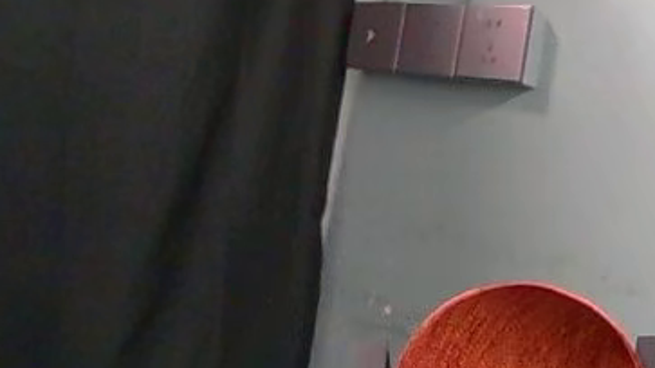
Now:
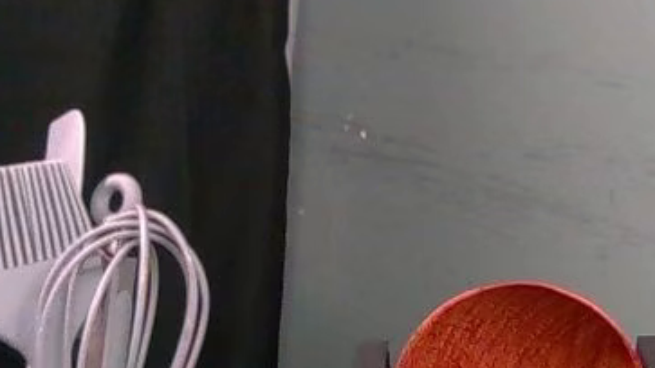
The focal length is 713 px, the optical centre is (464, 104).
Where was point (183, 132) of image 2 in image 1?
[219, 295]
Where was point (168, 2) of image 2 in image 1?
[221, 175]
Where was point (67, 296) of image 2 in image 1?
out of view
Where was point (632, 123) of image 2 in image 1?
[642, 332]
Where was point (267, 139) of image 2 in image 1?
[297, 306]
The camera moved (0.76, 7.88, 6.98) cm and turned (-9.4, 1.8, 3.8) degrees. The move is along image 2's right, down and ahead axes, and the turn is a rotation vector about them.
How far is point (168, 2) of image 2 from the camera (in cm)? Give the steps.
Match in image 1: (221, 175)
Lens distortion: small
With the camera's turn undone = (221, 175) rotated by (9.4, -1.8, -3.8) degrees = (198, 75)
Disparity in y = 75 − 2 = 73 px
Pixels from centre = 75 − 104 = -29 px
Depth = (focal length × move down − pixels from centre × move ahead) / disparity = (713 × 7.88 − (-29) × 6.98) / 73 = (5618.44 − (-202.42)) / 73 = 5820.86 / 73 = 79.7 cm
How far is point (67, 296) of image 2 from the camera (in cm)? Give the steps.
Match in image 1: out of view, so can't triangulate
Depth ≈ 20.8 cm
